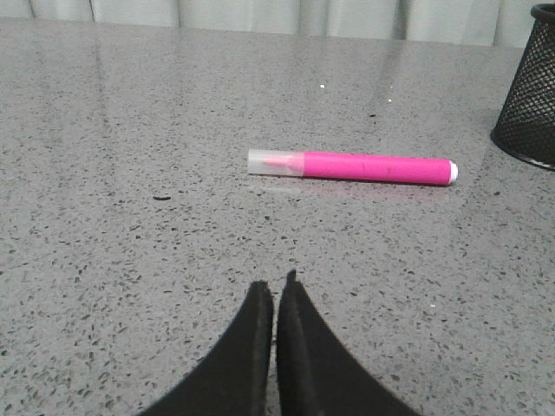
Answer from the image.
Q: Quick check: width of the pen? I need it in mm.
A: 16
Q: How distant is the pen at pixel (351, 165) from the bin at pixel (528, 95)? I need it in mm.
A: 137
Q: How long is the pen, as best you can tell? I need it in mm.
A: 131
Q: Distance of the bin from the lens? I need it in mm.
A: 293
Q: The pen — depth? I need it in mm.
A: 263
